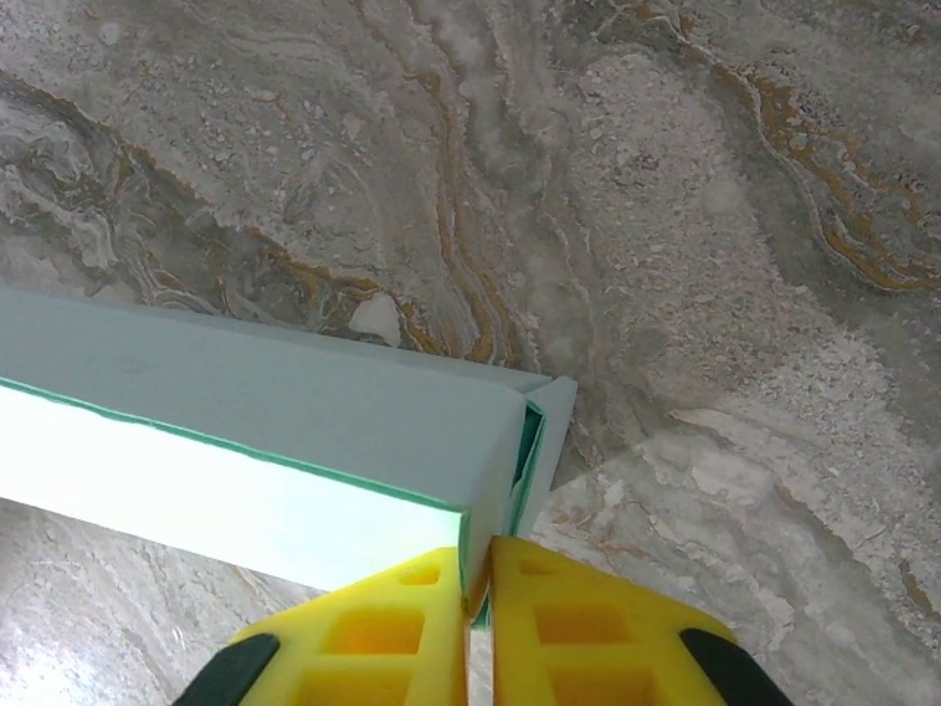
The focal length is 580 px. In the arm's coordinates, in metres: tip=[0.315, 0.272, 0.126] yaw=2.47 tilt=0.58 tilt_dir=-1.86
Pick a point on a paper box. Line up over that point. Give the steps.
Paper box: pixel (302, 456)
Where the gripper would land: (551, 483)
Gap right in the image ≈ -0.022 m
Gap up in the image ≈ 0.020 m
Image right, in the arm's axes = (cos(yaw), sin(yaw)) = (cos(2.47), sin(2.47)) = (-0.783, 0.622)
Image up, in the arm's axes = (-sin(yaw), cos(yaw)) = (-0.622, -0.783)
Move = gap right * image right + gap up * image up = -0.022 * (-0.783, 0.622) + 0.020 * (-0.622, -0.783) = (0.005, -0.029) m
New position = tip + move = (0.315, 0.272) + (0.005, -0.029) = (0.320, 0.243) m
Distance to move = sqrt(0.005^2 + (-0.029)^2) = 0.029 m
Lined up before moving (within 0.02 m)? 0.029 >= 0.02, so no
